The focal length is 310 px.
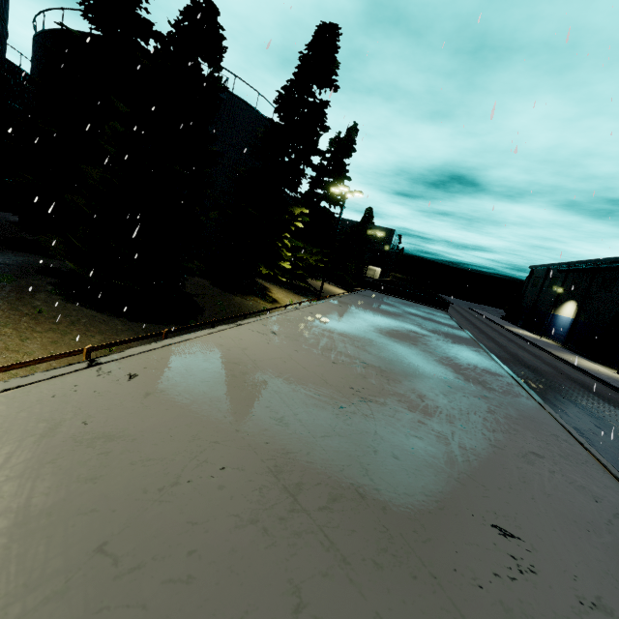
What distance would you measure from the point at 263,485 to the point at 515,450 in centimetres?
133

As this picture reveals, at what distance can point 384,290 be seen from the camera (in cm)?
1102

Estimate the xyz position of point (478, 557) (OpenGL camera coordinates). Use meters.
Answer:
(0.47, -0.68, -0.85)

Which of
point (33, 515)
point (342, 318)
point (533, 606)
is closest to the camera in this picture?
point (33, 515)

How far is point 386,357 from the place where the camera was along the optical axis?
103 inches

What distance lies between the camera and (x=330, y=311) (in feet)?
13.4

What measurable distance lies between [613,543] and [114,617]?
1.49 metres

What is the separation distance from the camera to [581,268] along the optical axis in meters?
55.2

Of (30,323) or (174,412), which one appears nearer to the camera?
(174,412)

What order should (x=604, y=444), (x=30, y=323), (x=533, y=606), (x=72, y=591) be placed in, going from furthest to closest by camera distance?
(x=604, y=444), (x=30, y=323), (x=533, y=606), (x=72, y=591)

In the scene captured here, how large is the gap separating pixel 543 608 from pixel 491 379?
2285 millimetres

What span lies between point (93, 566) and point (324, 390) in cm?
117

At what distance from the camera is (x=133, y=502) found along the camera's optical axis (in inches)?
29.8

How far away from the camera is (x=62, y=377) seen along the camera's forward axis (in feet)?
3.87

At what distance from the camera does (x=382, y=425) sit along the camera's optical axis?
4.76ft

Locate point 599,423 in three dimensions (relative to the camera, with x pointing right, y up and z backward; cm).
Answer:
(1588, -623, -1697)

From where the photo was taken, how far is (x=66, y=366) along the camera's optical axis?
125 cm

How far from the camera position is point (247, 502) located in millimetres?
839

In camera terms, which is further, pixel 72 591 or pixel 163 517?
pixel 163 517

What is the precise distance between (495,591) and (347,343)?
200 centimetres

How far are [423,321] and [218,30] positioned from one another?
546 inches

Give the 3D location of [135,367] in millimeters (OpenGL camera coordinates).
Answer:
(-785, -260, -1399)

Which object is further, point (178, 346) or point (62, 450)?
point (178, 346)
